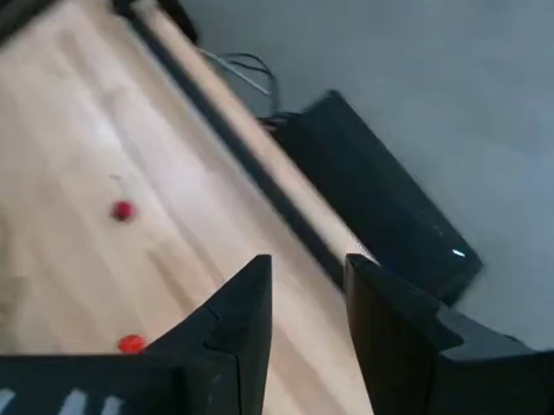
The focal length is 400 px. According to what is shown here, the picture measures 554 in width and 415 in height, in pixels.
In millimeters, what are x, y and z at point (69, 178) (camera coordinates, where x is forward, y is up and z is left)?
(489, 36, 256)

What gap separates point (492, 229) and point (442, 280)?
2.010 ft

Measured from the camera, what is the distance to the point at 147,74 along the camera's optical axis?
1.666 ft

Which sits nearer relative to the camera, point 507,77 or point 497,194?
point 497,194

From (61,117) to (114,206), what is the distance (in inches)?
6.17

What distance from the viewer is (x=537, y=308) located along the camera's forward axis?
1.123m

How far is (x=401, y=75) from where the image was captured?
4.592 ft

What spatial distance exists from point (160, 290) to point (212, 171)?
0.469 feet

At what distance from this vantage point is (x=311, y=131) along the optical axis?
838 millimetres

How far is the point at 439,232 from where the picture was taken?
73.5 cm

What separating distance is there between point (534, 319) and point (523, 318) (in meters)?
0.029

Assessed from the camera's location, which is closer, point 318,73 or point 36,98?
point 36,98

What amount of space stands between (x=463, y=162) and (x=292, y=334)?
1.090 metres

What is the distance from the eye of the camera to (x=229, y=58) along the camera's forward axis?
1.553m

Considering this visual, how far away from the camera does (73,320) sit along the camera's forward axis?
43.9 cm

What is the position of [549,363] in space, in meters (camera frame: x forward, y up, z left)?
(0.037, -0.015, -0.025)

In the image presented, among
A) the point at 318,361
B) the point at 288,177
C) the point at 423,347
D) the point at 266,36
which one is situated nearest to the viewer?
the point at 423,347

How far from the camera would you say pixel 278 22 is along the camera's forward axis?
155.5cm

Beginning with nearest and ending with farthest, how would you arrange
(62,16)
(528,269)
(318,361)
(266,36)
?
(318,361)
(62,16)
(528,269)
(266,36)

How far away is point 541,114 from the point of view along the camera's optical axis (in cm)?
127.1

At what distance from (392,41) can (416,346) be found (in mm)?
1565

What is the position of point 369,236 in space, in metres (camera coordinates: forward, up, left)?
(0.758, -0.054, -0.173)

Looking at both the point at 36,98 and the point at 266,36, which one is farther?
the point at 266,36
